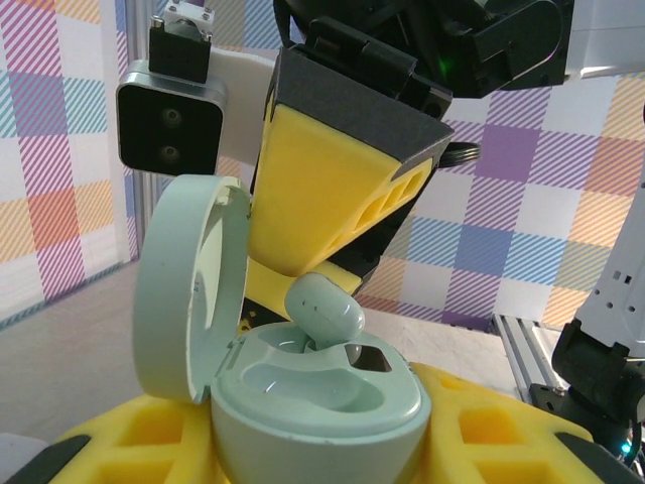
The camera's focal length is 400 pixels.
Is the list [the lid, the earbud near x=318, y=307] already sorted by image x from smallest to largest, with x growing rightward? yes
Which side, left or right, should the arm veer to avoid clipping the lid? right
